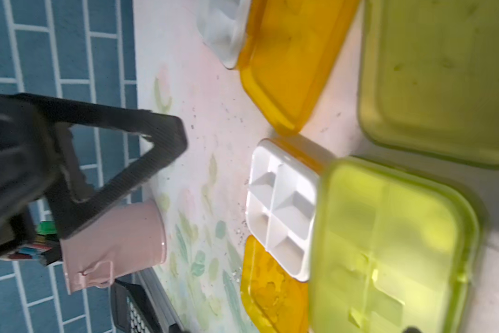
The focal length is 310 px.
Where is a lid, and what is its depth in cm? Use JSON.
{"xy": [395, 227], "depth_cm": 12.6}
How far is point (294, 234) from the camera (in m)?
0.198
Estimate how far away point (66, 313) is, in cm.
56.8
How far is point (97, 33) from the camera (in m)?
0.456
